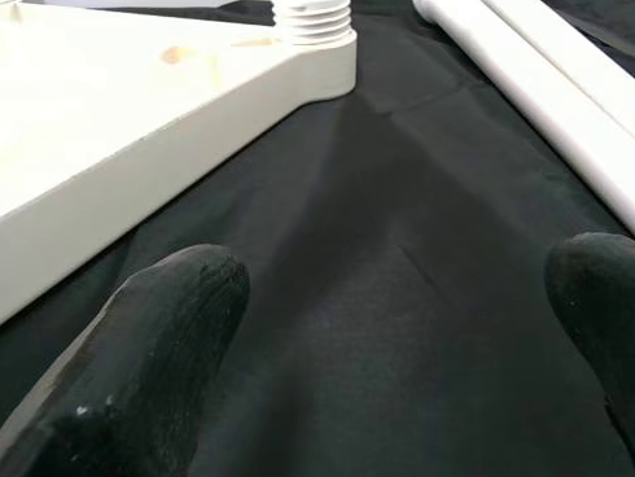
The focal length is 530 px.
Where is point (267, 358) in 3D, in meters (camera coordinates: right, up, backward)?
(-0.016, -0.038, -0.170)

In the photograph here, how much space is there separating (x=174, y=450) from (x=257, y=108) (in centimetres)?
22.6

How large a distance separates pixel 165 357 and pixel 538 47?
33.0cm

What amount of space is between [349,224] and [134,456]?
6.33 inches

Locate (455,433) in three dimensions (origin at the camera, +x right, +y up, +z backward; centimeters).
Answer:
(3.8, -5.4, -14.5)

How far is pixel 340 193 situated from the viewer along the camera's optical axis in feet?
0.772

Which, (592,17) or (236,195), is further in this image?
(592,17)

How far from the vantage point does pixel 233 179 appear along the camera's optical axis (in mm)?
255

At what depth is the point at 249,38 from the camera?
1.024 feet

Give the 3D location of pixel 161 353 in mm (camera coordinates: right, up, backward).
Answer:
(-20, -15, -69)

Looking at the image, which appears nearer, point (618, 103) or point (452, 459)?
point (452, 459)

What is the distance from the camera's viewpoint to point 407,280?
7.46 inches

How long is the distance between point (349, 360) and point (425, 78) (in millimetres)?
215

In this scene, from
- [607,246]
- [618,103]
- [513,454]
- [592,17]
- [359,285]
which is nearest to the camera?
[607,246]

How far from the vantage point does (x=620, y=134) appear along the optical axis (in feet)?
0.737

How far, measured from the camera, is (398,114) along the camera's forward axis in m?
0.288

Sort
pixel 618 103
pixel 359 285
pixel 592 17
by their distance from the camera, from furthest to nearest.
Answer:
1. pixel 592 17
2. pixel 618 103
3. pixel 359 285

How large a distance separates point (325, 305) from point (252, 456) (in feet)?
0.186

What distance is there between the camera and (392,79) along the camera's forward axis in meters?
0.322

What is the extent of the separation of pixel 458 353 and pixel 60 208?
0.490ft

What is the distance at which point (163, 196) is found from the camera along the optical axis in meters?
0.238

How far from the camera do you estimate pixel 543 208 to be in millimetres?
216

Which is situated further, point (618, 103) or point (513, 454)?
point (618, 103)
